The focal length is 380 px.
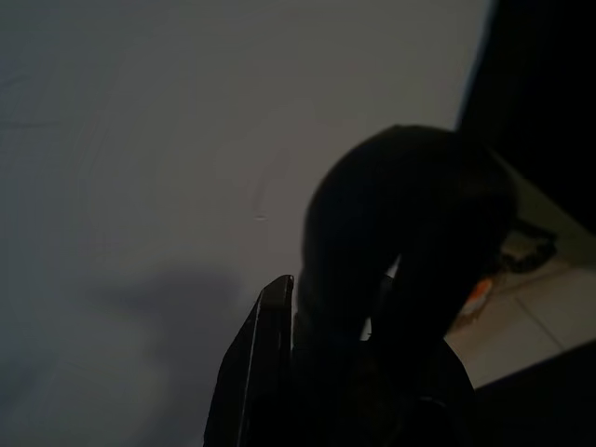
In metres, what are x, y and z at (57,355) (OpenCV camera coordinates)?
(-0.167, 0.095, 0.263)

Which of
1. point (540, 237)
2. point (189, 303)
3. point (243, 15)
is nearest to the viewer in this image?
point (243, 15)

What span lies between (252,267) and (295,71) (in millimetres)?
142

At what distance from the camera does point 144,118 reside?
0.176 m

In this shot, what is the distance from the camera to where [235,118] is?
193 mm

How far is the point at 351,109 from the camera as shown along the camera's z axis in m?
0.211

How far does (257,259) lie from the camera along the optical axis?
0.269m

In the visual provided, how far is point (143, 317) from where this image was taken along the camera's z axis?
0.268 m

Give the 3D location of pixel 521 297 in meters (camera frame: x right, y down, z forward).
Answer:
(0.498, 0.171, 0.822)

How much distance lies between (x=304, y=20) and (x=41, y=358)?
274 mm

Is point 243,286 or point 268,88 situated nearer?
point 268,88

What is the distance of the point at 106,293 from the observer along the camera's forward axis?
24.2cm

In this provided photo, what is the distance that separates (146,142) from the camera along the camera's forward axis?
18.4cm

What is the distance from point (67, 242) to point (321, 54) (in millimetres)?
169

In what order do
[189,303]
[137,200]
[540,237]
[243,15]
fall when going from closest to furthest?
[243,15]
[137,200]
[189,303]
[540,237]

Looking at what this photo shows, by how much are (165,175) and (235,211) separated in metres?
0.050

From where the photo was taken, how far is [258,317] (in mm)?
83

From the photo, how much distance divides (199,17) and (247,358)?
0.143m

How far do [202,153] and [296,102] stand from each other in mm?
56

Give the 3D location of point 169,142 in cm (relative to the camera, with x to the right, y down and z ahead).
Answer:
(-6.3, -3.9, 18.9)

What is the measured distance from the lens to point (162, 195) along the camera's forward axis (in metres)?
0.208

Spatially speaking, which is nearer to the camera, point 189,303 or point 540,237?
point 189,303

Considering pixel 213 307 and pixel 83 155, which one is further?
pixel 213 307
